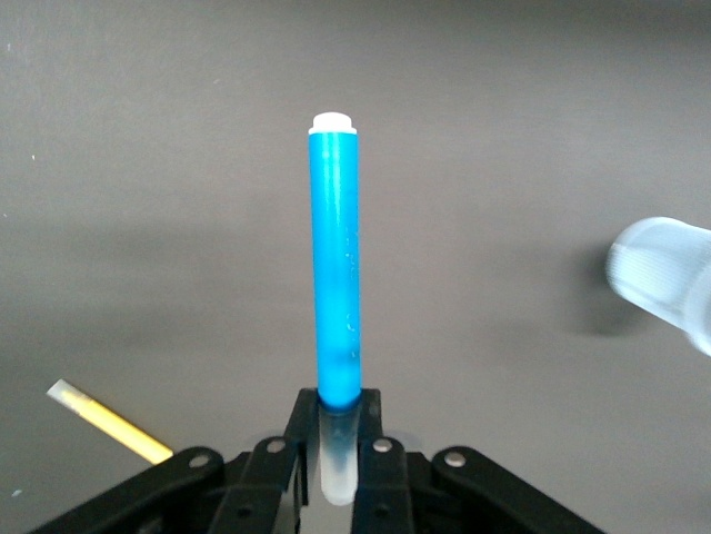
Distance of the pale blue cup @ column 667, row 279 from camera < 6.1 inches?
[A] No
[B] Yes
A
In this picture, how far from the camera is the blue marker @ column 336, row 279?
[A] 25.5 inches
[B] 11.9 inches
[C] 5.5 inches
C
I need to know: is point column 73, row 157 nearer the camera than the yellow pen @ column 106, row 421 is?
[A] No
[B] Yes
B
Which has the larger depth value, point column 380, row 373 or point column 153, row 96?
[A] point column 380, row 373
[B] point column 153, row 96
A
What's the camera's distance to point column 599, row 437?
[A] 9.9 inches
[B] 17.5 inches
[C] 5.6 inches
[D] 3.2 inches
B
Tell me the distance from the viewpoint to point column 498, row 187.
[A] 7.0 inches
[B] 14.6 inches
[C] 3.3 inches
[D] 30.7 inches
B
If I'm looking through this camera, how far away is point column 632, row 198?
[A] 21.3 inches
[B] 14.8 inches
B
distance the pale blue cup @ column 667, row 279 and point column 632, row 198
[A] 6.8 inches
[B] 3.5 inches
B
